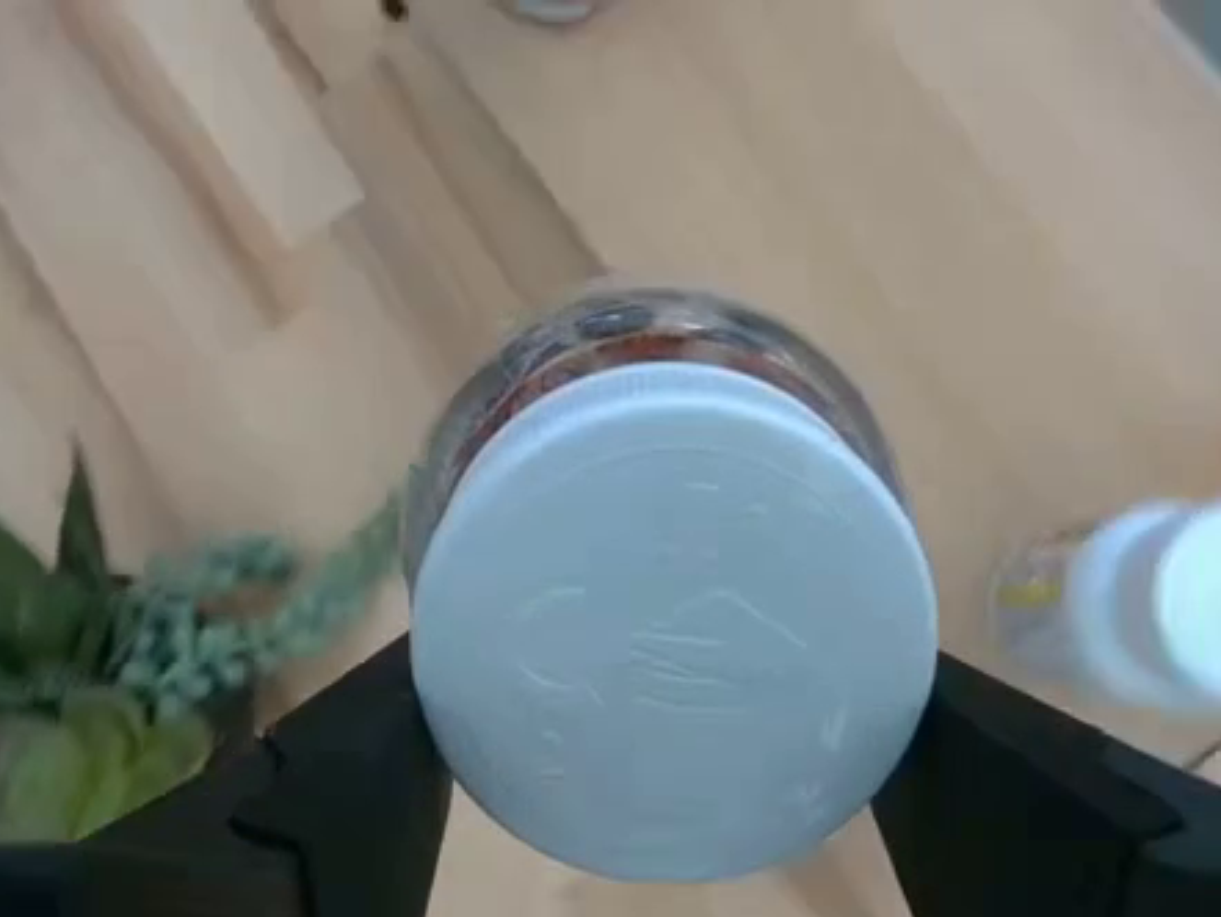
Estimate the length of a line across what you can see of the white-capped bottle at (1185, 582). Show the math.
Actual span ≈ 4.7 cm
Edge pixels: (1185, 504), (1185, 711)
Apparent span = 711 − 504 = 207 px
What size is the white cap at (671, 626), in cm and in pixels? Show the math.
Actual span ≈ 4.9 cm
Edge pixels: (447, 507), (901, 748)
Apparent span = √((901 − 447)² + (748 − 507)²) = 514 px
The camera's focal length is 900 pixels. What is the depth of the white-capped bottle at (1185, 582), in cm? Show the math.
Depth = focal length × actual span / apparent span = 900 × 4.7 / 207 = 20.4 cm
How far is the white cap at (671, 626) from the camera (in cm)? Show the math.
Depth = focal length × actual span / apparent span = 900 × 4.9 / 514 = 8.6 cm
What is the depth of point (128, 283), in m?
0.38
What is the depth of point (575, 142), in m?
0.32
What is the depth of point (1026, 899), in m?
0.07
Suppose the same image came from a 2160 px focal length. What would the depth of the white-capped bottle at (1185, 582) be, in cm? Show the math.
Depth = focal length × actual span / apparent span = 2160 × 4.7 / 207 = 49.0 cm
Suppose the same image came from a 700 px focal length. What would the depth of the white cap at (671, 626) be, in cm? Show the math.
Depth = focal length × actual span / apparent span = 700 × 4.9 / 514 = 6.7 cm
